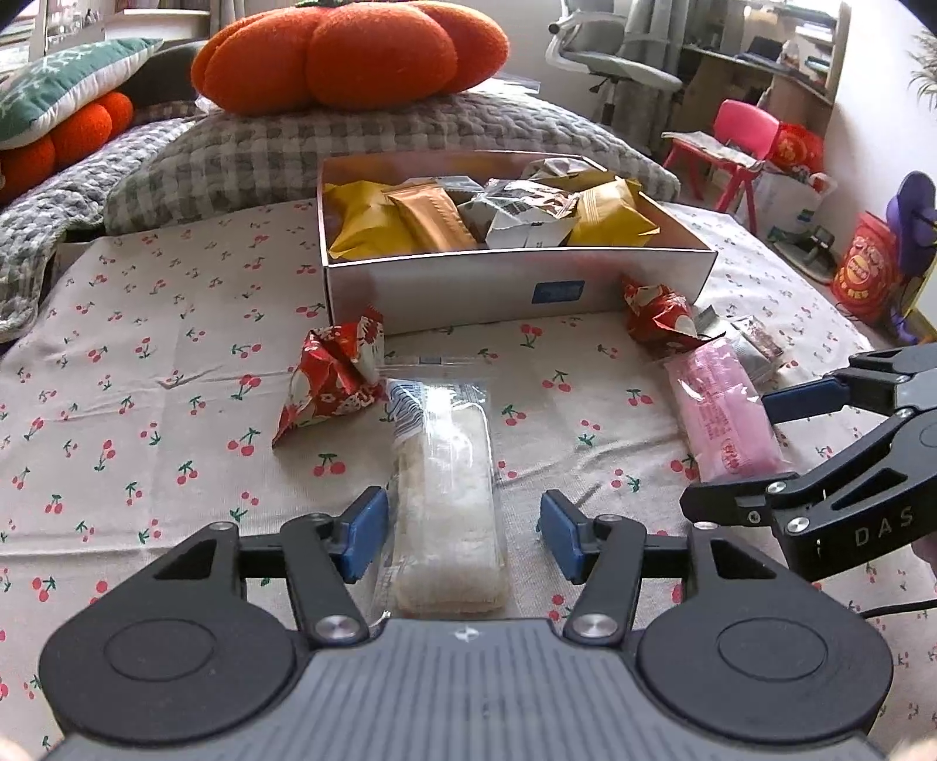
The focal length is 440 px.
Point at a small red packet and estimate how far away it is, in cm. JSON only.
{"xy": [337, 376], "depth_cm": 17.5}
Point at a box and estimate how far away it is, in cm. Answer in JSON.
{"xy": [421, 291], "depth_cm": 21.4}
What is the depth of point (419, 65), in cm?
30.7
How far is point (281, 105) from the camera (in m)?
0.325
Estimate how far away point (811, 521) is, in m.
0.089
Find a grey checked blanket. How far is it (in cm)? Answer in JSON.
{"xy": [229, 162], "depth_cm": 31.0}
